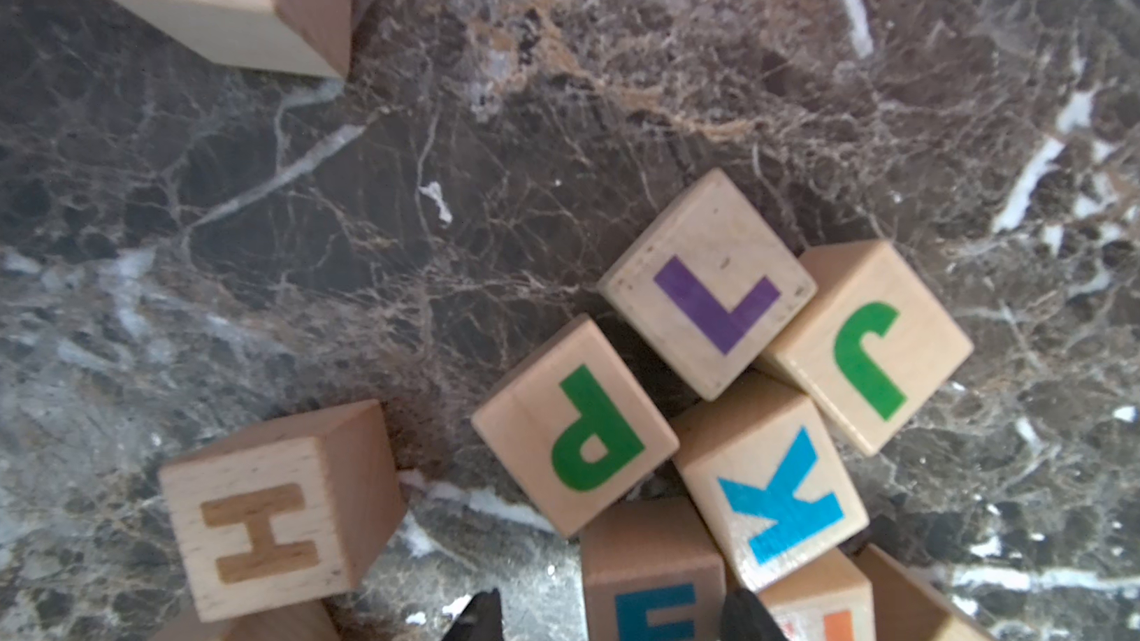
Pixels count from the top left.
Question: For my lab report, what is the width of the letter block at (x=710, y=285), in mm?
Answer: 30 millimeters

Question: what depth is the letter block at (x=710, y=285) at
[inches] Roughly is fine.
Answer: 3 inches

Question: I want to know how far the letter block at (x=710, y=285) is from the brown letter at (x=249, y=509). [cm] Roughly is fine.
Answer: 9 centimeters

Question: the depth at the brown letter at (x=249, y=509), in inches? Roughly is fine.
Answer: 3 inches

